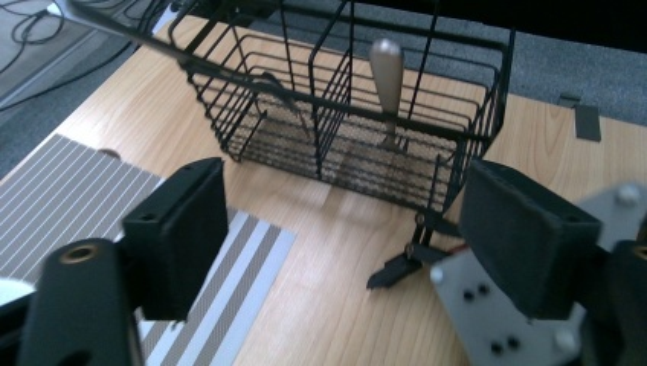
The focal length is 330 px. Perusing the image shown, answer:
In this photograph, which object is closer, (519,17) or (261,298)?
(261,298)

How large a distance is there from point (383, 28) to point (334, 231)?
16.3cm

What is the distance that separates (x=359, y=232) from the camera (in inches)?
11.22

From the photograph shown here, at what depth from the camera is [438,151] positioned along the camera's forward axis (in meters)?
0.32

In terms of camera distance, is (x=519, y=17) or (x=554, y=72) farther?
(x=554, y=72)

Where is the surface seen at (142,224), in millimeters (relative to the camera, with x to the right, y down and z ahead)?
(-38, 9, 69)

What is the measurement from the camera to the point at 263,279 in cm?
26.9

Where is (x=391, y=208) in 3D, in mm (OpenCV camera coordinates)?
(60, 22, 294)

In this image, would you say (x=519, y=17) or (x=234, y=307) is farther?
(x=519, y=17)

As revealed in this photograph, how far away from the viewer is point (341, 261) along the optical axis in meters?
0.27

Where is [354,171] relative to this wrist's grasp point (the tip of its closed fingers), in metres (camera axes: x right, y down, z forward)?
(0.019, -0.013, 0.200)

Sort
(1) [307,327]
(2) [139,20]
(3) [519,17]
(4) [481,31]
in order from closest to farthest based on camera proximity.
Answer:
(1) [307,327], (3) [519,17], (4) [481,31], (2) [139,20]

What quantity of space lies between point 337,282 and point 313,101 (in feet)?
0.48

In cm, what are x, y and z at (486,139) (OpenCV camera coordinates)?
(8.8, -2.4, 18.0)

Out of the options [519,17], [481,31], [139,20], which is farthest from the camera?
[139,20]

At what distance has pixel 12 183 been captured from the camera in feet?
1.09

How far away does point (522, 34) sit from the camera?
1.29 m

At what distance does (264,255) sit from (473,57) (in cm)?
125.8

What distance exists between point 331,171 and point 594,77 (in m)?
1.33

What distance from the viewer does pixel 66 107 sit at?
1268 mm

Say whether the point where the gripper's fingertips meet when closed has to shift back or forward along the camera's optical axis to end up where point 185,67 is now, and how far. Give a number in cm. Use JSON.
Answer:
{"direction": "forward", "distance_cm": 10.3}

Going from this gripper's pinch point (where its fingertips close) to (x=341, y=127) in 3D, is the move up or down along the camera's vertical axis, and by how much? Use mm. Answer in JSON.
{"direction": "up", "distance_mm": 59}

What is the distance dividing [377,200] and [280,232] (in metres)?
0.09

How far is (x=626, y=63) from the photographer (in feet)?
3.90

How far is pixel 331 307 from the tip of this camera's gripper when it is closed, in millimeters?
173

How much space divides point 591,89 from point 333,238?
4.302ft

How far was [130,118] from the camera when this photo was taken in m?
0.37
